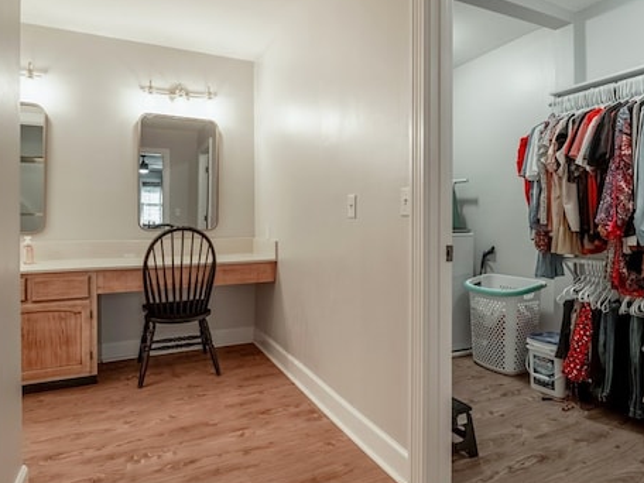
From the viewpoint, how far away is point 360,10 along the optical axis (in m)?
1.89

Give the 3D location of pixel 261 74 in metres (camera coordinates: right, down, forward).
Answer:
(-0.47, -1.32, 3.29)

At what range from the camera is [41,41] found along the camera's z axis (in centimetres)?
282

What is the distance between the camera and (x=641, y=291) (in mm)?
2020

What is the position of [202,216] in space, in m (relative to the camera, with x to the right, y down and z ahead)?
(-0.95, -0.20, 3.33)

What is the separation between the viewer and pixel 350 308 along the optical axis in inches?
79.5

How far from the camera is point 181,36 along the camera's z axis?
2.98 metres

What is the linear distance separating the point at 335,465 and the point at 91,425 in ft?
4.07

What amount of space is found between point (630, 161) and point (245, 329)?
9.11 feet

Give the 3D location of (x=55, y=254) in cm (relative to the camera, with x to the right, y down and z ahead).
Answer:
(-185, 9, 292)

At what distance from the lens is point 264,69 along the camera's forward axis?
3.22 meters

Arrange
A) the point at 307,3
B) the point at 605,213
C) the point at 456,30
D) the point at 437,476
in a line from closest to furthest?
the point at 437,476 → the point at 605,213 → the point at 307,3 → the point at 456,30

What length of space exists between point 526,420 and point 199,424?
1621mm

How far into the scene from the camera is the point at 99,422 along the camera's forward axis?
2.10 meters

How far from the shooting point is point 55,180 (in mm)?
2907

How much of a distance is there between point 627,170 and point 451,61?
1.08 metres

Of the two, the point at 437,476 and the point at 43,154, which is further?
the point at 43,154

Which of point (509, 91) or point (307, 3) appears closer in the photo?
point (307, 3)

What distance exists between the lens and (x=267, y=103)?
3.15 m

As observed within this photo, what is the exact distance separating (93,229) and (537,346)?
3041mm

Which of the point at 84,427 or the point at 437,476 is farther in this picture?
the point at 84,427

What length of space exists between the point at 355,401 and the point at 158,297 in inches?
58.4

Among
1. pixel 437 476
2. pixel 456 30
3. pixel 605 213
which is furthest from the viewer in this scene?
pixel 456 30
